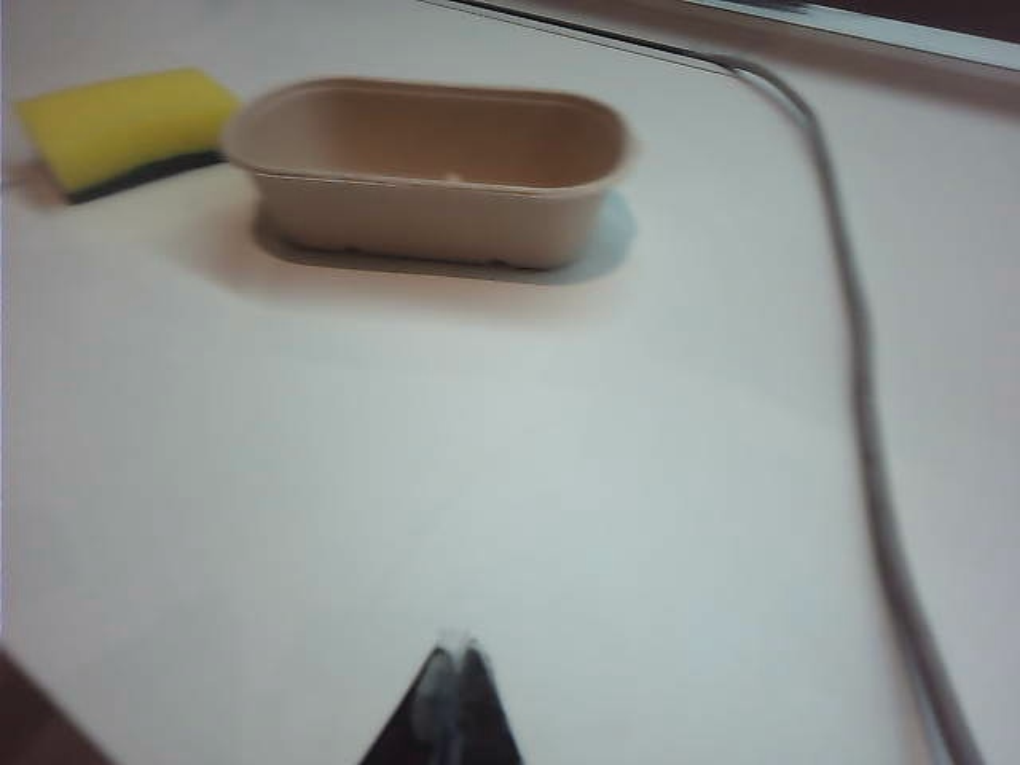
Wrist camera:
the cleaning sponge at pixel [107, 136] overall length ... 102 mm
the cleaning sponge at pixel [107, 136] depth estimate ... 372 mm
